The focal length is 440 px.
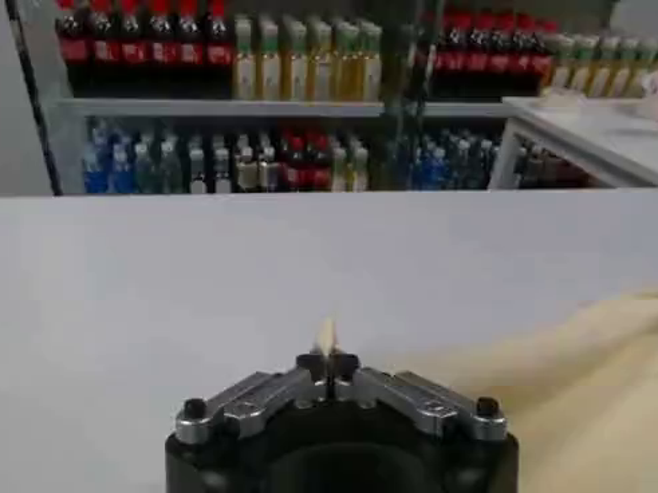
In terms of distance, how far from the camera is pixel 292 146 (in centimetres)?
132.5

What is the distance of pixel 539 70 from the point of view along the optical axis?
4.610ft

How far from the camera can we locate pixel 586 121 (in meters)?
1.08

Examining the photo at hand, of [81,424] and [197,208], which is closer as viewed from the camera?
[81,424]

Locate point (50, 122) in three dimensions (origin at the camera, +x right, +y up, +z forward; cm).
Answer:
(-70.0, 31.2, 106.4)

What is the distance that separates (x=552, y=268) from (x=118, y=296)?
43.4cm

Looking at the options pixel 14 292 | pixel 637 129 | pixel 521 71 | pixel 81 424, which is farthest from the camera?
pixel 521 71

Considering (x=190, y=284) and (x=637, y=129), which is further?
(x=637, y=129)

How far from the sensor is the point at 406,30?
3.841 feet

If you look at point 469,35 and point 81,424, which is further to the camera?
point 469,35

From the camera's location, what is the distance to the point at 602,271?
48.8 centimetres

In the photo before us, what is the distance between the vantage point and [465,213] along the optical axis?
57.8 cm

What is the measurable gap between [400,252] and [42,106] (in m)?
1.00

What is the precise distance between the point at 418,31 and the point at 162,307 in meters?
1.05

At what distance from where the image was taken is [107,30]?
3.487 ft

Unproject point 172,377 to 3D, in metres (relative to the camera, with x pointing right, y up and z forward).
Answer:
(-0.111, -0.092, 0.303)

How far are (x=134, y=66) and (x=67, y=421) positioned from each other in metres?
1.09

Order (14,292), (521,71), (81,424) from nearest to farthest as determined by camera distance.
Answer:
(81,424)
(14,292)
(521,71)

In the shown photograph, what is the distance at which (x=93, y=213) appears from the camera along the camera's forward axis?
0.49 metres

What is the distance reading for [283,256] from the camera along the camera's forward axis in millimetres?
451

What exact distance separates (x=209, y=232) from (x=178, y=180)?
2.861 ft

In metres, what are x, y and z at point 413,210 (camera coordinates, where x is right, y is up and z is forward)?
(0.105, 0.045, 0.568)

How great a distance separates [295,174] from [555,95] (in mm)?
714
